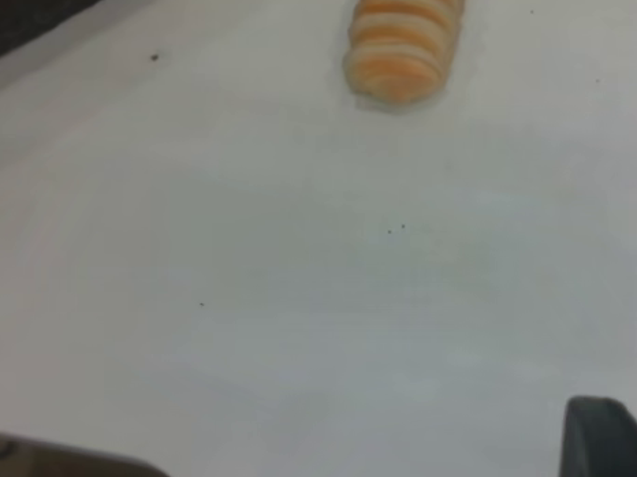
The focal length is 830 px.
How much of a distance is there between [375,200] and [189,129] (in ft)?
0.405

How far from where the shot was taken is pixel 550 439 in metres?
0.414

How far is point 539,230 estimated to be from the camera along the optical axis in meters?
0.466

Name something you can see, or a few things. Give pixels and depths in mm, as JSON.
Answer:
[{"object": "bread", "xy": [406, 7], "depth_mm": 488}]

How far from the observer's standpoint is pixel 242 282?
0.463m

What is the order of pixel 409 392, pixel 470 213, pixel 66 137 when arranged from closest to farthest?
1. pixel 409 392
2. pixel 470 213
3. pixel 66 137

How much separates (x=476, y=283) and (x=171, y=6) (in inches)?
10.79

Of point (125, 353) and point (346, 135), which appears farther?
point (346, 135)

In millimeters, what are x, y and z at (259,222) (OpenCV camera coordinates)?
(-34, -9, 480)

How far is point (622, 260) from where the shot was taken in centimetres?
45.5

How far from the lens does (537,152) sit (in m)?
0.490

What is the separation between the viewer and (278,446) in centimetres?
42.1

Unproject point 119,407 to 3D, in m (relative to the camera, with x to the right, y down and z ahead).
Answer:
(-0.102, 0.088, 0.436)

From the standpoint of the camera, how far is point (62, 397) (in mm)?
441

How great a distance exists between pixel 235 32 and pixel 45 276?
19.6 cm

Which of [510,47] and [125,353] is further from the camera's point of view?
[510,47]

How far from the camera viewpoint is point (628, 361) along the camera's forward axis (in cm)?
42.9

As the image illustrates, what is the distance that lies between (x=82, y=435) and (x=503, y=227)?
0.252 meters
